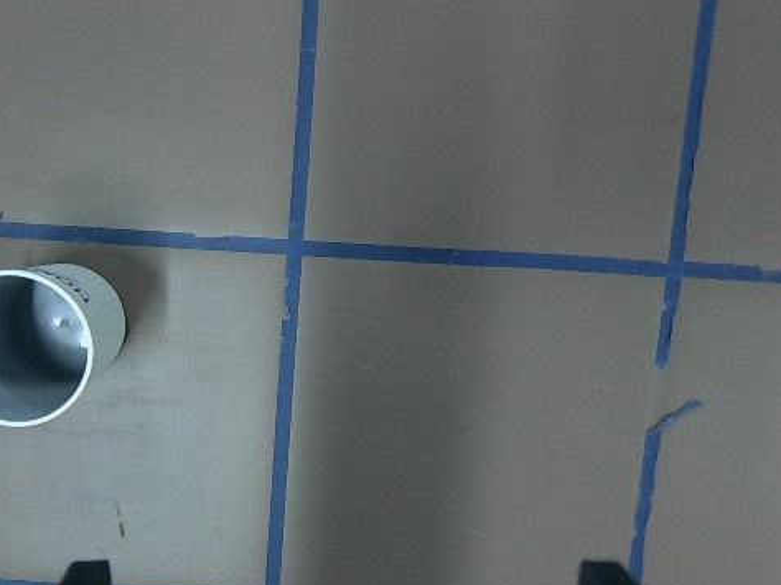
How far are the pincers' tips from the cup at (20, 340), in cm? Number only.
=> 37.8
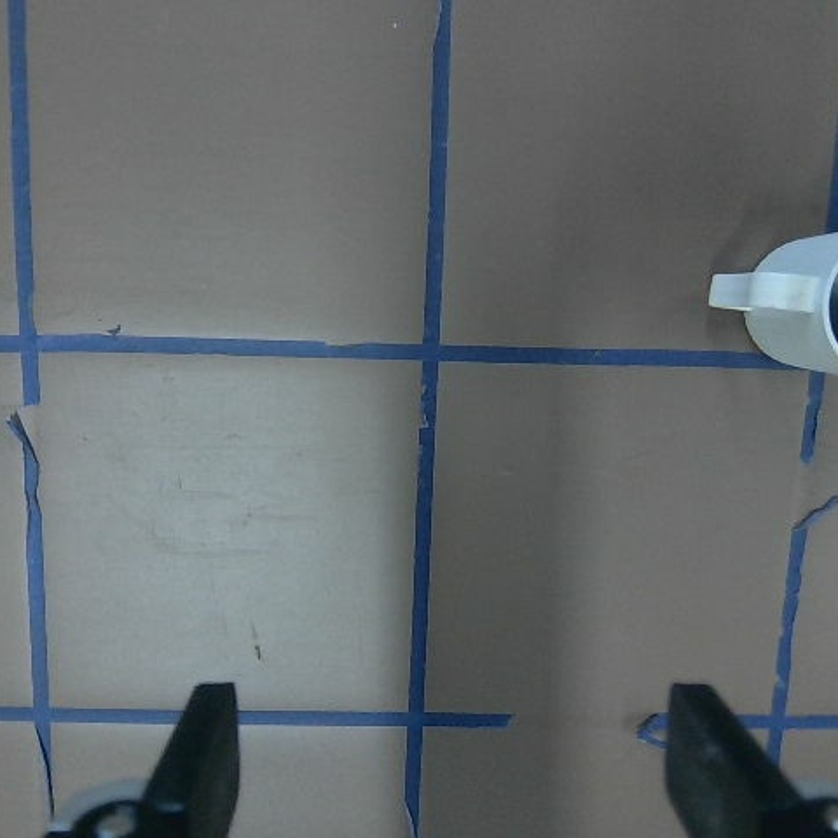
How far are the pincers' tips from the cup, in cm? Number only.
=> 33.7
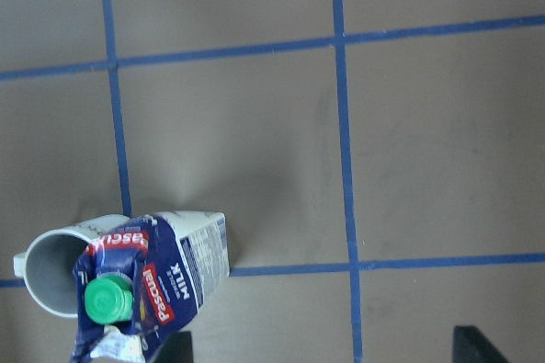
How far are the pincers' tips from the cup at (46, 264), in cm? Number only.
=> 35.5
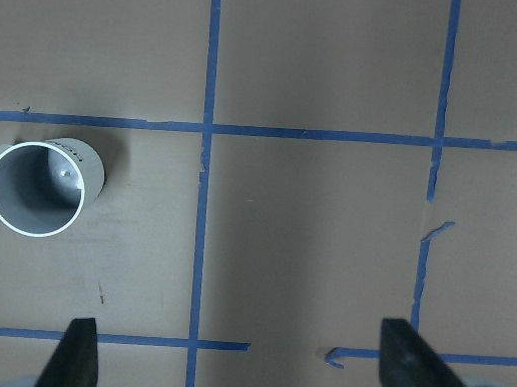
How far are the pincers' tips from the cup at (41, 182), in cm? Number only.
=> 37.9
